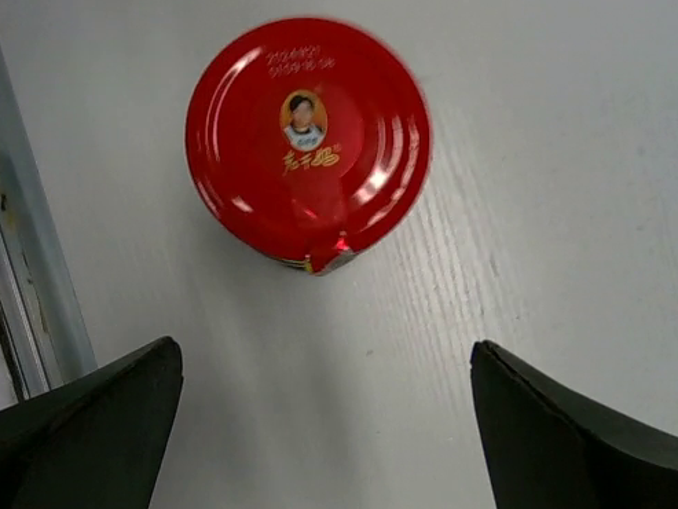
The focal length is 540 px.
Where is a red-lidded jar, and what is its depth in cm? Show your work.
Position in the image: (310, 127)
Opposite edges: (228, 45), (387, 232)
Apparent size = √((387 − 228)² + (232 − 45)²) = 245 px
Real size ≈ 6.3 cm
Distance = focal length × real size / apparent size = 540 × 6.3 / 245 = 13.9 cm
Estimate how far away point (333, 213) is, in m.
0.137
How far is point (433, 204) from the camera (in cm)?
27.5
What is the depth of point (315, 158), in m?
0.136
